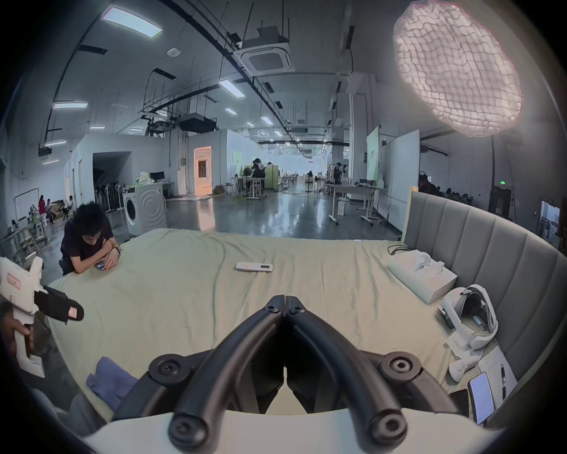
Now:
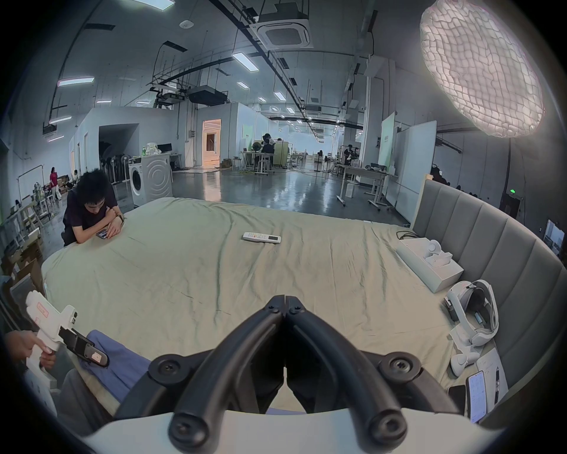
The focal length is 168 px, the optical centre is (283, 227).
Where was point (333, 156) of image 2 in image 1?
[323, 175]
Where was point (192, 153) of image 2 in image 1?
[185, 180]
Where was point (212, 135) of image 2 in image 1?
[203, 162]
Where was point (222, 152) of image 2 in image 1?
[214, 179]
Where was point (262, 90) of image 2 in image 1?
[250, 115]
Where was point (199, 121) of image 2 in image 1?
[190, 148]
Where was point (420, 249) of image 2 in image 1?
[411, 263]
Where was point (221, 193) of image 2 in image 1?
[215, 221]
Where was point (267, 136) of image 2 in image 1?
[257, 160]
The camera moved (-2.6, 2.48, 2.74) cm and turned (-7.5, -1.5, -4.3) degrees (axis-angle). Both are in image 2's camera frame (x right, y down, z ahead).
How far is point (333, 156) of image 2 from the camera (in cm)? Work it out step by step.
Match in image 1: (323, 175)
Lens distortion: too large to triangulate
Depth by eye ≈ 619.8 cm
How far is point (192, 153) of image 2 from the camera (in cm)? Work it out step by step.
Match in image 1: (185, 180)
Lens distortion: too large to triangulate
Depth by eye ≈ 653.6 cm
